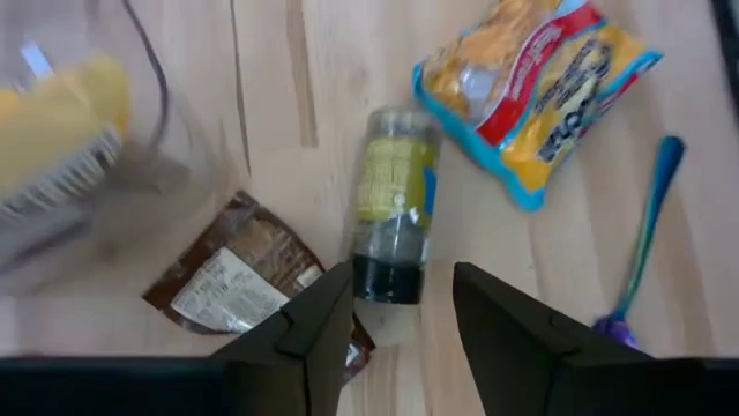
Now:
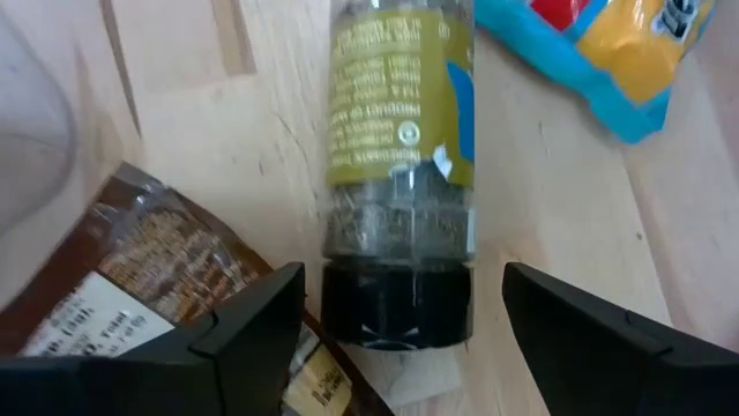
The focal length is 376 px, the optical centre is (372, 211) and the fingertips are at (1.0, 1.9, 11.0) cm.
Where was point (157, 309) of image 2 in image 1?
[258, 271]
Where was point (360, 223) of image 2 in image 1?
[370, 240]
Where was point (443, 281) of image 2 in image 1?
[406, 272]
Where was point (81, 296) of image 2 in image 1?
[219, 258]
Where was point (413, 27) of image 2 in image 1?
[408, 148]
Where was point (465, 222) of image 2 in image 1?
[422, 245]
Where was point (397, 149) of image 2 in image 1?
[393, 207]
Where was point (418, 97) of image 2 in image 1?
[406, 183]
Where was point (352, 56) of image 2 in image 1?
[376, 156]
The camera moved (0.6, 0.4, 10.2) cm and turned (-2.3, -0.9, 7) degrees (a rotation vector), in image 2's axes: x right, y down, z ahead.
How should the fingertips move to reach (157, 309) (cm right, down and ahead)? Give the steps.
In image 1: (258, 271)
Lens distortion: small
Corrected for the turn = (258, 271) rotated by (2.3, 0.9, -7) degrees = (272, 268)
Disparity in x = 272 - 157 = 115 px
Pixels from centre = 272 - 372 = -100 px
Depth = (focal length × move right - pixels from centre × move ahead) / disparity = (376 × 0.6 - (-100) × 10.2) / 115 = (225.6 - (-1020)) / 115 = 1245.6 / 115 = 10.8 cm
Right of the camera = (x - centre x) × depth / focal length = (157 - 372) × 10.8 / 376 = -6.2 cm
Down from the camera = (y - centre y) × depth / focal length = (309 - 211) × 10.8 / 376 = 2.8 cm
Offset = (right, down, depth) - fingertips = (-6.2, 2.8, 10.8) - (1.0, 1.9, 11.0) = (-7.2, 0.9, -0.2) cm
Between the fingers? no
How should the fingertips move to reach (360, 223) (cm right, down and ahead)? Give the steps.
In image 1: (370, 240)
Lens distortion: small, but there's too little parallax to triangulate reliably
Depth by eye ≈ 9.5 cm
Right of the camera = (x - centre x) × depth / focal length = (360 - 372) × 9.5 / 376 = -0.3 cm
Down from the camera = (y - centre y) × depth / focal length = (223 - 211) × 9.5 / 376 = 0.3 cm
Offset = (right, down, depth) - fingertips = (-0.3, 0.3, 9.5) - (1.0, 1.9, 11.0) = (-1.3, -1.6, -1.5) cm
Between the fingers? no
